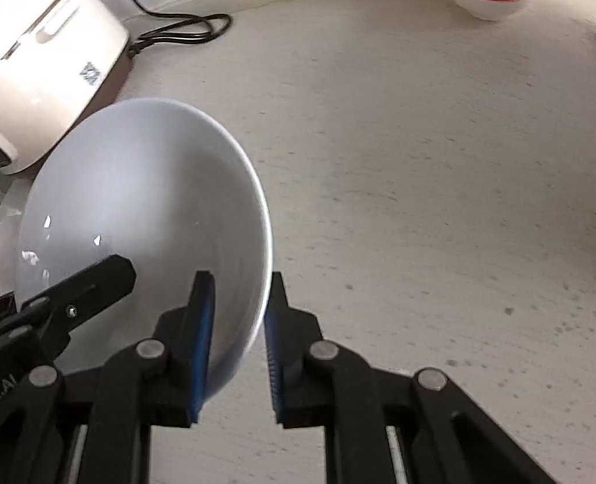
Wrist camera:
The speckled counter at (436, 179) — depth? Roughly is fine. Tell me briefly.
Approximately 0.23 m.

I need to know which of pixel (53, 40) and pixel (218, 233) is farther from the camera. Tell me briefly.
That would be pixel (53, 40).

Which is at less depth: pixel (3, 52) or pixel (123, 21)? Tell me briefly.
Pixel (3, 52) is in front.

Can you tell how much farther the camera is from pixel (215, 416) than from pixel (74, 378)? Roughly is fine. Tell me briefly.
The gap is 0.14 m.

Tell me the distance from the viewpoint to pixel (230, 34). Roughly is fine. Tell me briefly.
Roughly 0.39 m.

From the speckled counter at (436, 179), how far is pixel (123, 21)? Roughly is fine. Tell me briefly.
It's about 0.54 m.

